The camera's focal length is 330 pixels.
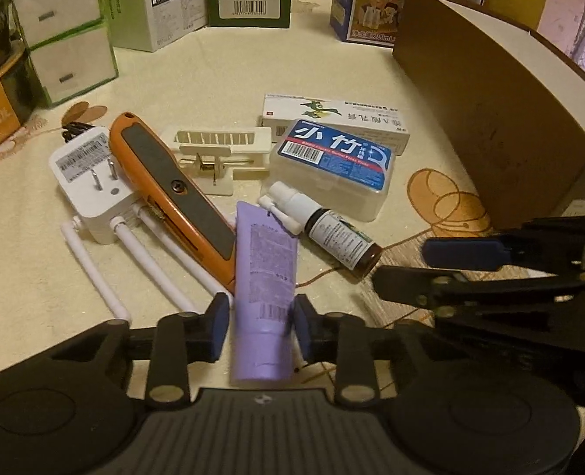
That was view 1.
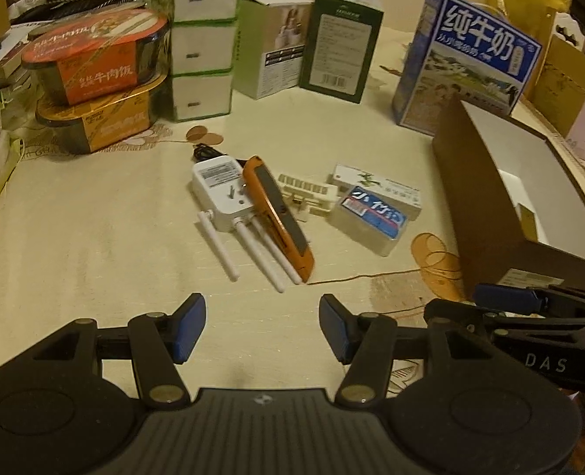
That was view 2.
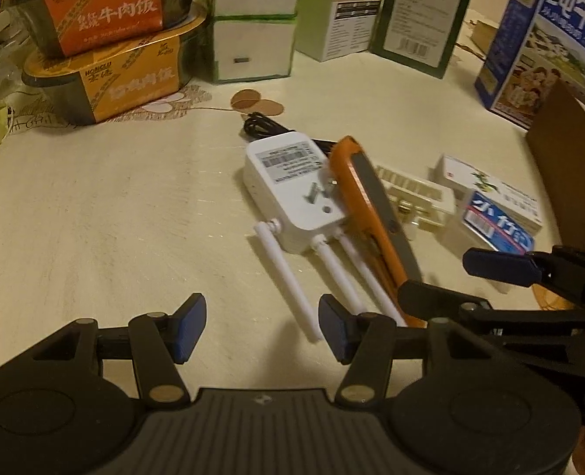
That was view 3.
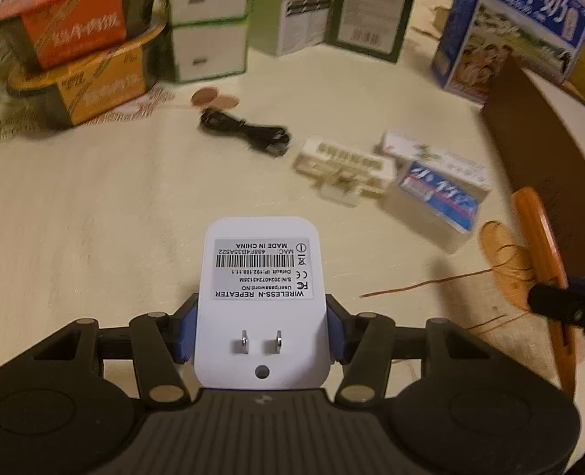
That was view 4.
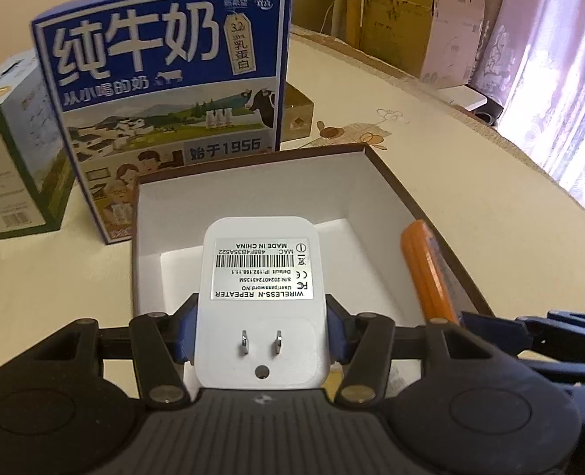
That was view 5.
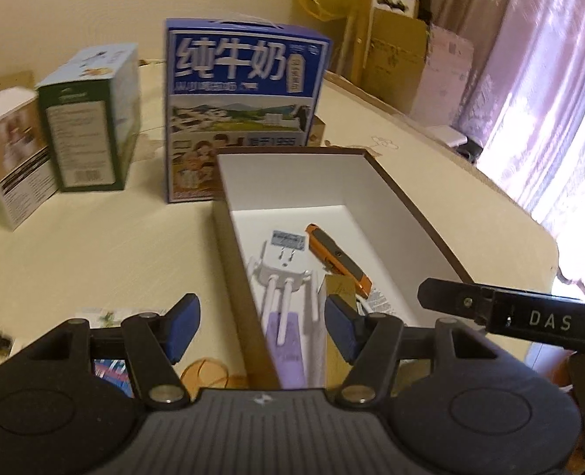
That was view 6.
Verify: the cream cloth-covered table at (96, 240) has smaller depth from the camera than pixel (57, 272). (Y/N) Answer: N.
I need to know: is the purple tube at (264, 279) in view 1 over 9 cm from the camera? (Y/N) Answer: Y.
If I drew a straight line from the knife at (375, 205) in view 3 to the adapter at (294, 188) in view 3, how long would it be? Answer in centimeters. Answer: It's about 5.7 cm.
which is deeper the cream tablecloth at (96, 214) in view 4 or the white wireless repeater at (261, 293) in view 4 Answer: Looks like the cream tablecloth.
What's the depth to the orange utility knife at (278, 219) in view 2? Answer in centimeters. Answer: Depth: 33.5 cm.
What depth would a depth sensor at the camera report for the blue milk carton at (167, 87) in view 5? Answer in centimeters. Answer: 25.3 cm from the camera.
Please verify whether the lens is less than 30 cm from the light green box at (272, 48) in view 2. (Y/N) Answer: N.
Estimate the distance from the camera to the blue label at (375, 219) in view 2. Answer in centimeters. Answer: Close to 36.7 cm.
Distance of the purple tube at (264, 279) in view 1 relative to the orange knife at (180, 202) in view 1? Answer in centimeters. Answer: Just about 6.7 cm.
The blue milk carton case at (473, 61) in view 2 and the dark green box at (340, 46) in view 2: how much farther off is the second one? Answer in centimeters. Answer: by 7.5 cm
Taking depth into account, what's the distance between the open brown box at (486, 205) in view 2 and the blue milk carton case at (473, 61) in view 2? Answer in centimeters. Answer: Around 30.2 cm.
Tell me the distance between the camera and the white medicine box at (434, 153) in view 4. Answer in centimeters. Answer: 31.2 cm or so.
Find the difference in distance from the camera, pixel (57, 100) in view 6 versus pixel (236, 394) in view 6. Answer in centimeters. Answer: It's 29.3 cm deeper.
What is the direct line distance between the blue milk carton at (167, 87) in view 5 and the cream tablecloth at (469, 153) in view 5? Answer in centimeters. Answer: Looks like 59.3 cm.
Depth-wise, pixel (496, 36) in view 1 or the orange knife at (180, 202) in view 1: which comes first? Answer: I'd say the orange knife at (180, 202) in view 1.
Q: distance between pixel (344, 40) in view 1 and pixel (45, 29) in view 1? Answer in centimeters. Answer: Looks like 39.7 cm.
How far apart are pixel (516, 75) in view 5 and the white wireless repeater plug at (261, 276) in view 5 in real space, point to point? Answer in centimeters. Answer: Around 164.7 cm, point to point.
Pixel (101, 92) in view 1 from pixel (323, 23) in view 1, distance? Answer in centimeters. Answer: 36.7 cm
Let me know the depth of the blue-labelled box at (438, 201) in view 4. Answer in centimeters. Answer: 26.5 cm from the camera.
